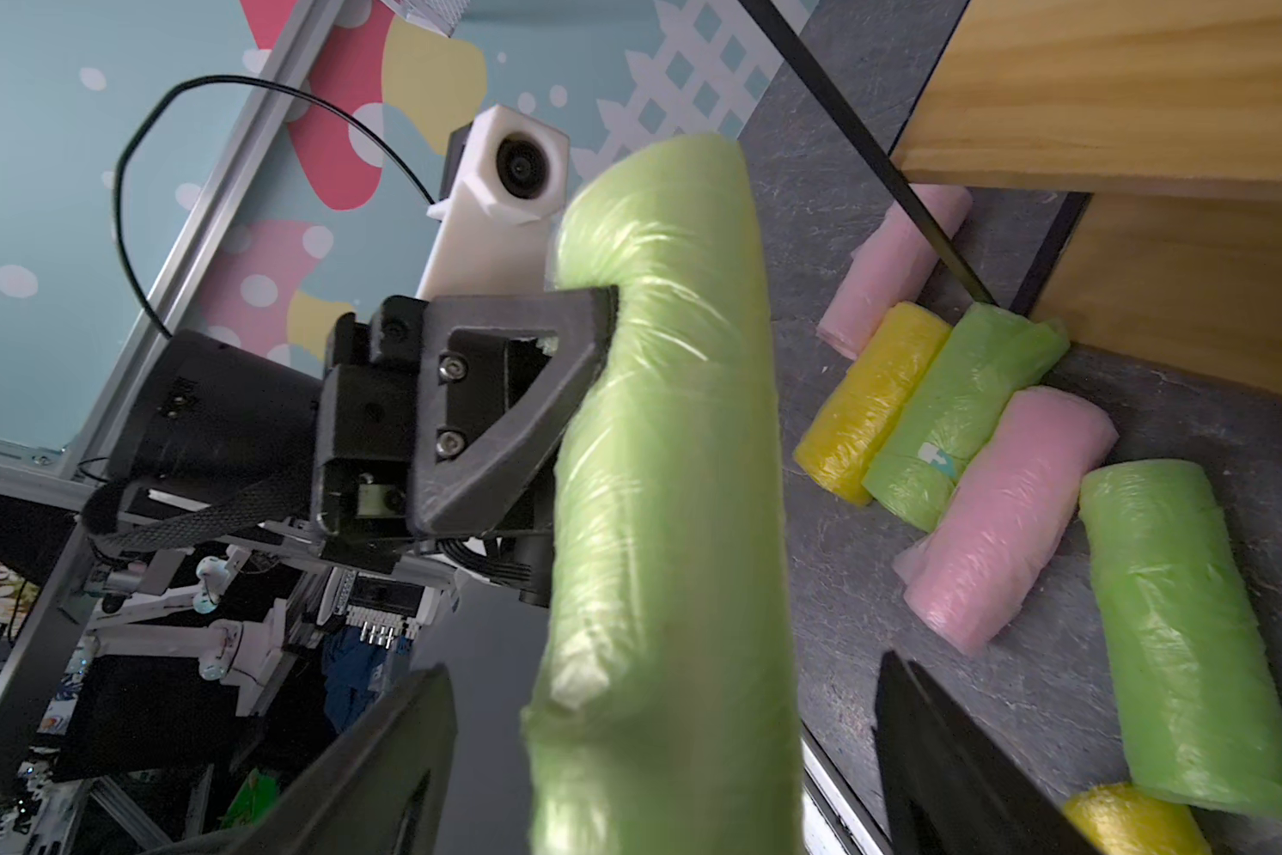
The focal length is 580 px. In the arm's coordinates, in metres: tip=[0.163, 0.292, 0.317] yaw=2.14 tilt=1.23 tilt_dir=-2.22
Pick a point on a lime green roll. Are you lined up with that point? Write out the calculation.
Lime green roll: at (665, 510)
Where the gripper would land if lowered vertically: (658, 714)
Gap right in the image ≈ 0.013 m
Gap up in the image ≈ 0.025 m
Image right, in the arm's axes = (cos(yaw), sin(yaw)) = (cos(2.14), sin(2.14)) = (-0.539, 0.842)
Image up, in the arm's axes = (-sin(yaw), cos(yaw)) = (-0.842, -0.539)
Move = gap right · image right + gap up · image up = 0.013 · (-0.539, 0.842) + 0.025 · (-0.842, -0.539) = (-0.028, -0.003) m
Target = tip + move = (0.163, 0.292) + (-0.028, -0.003) = (0.135, 0.289) m
Distance to move = √((-0.028)² + (-0.003)²) = 0.028 m
Lined up (within 0.02 m)? 0.028 ≥ 0.02, so no
